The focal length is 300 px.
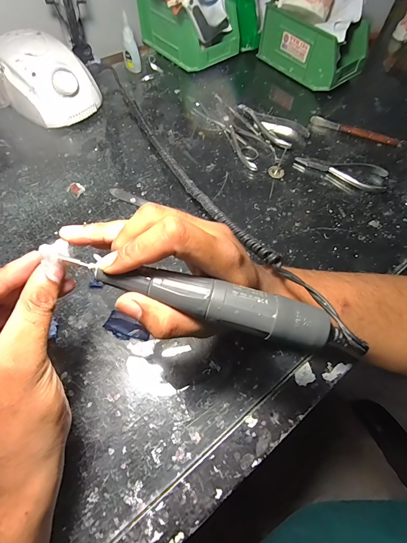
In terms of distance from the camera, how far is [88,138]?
1.415 feet

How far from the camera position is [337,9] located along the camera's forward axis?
1.519ft

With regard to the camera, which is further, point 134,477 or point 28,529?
point 134,477

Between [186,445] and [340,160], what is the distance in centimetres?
41.3

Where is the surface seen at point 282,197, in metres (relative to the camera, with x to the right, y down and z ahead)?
(0.105, -0.099, 0.390)

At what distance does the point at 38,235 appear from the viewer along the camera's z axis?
0.352 metres

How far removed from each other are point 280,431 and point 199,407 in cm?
7.3

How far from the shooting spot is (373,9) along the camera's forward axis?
1.816 feet

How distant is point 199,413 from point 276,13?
2.002 feet

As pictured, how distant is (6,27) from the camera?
448mm

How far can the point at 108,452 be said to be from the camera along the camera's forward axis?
258mm

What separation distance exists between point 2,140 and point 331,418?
2.118ft

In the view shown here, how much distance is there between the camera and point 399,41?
2.009ft

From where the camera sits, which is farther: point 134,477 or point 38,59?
point 38,59

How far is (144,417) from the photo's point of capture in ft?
0.886

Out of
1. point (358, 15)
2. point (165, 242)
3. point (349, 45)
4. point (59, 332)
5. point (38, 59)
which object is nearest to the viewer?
point (165, 242)

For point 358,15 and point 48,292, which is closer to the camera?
point 48,292

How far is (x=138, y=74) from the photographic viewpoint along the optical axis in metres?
0.510

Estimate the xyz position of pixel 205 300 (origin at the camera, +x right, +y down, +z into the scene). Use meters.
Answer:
(0.002, 0.016, 0.177)

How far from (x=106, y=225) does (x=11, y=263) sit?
0.059 m

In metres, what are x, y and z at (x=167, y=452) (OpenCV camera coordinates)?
(-0.029, 0.147, 0.259)

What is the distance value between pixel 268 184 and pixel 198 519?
1.166 feet

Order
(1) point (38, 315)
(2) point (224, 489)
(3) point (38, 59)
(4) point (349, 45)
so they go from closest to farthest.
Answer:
1. (1) point (38, 315)
2. (2) point (224, 489)
3. (3) point (38, 59)
4. (4) point (349, 45)
